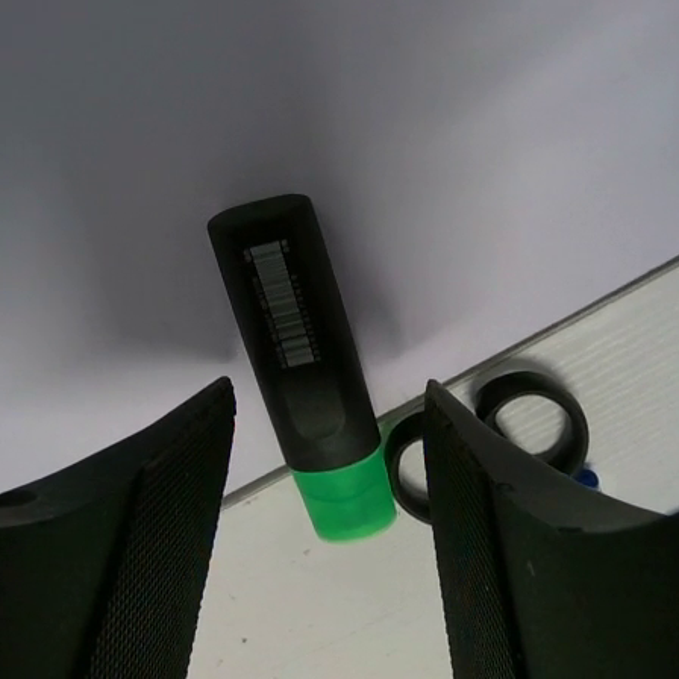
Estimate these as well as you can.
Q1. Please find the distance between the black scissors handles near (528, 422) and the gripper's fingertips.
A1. About 7.1 cm

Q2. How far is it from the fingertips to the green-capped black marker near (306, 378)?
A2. About 0.6 cm

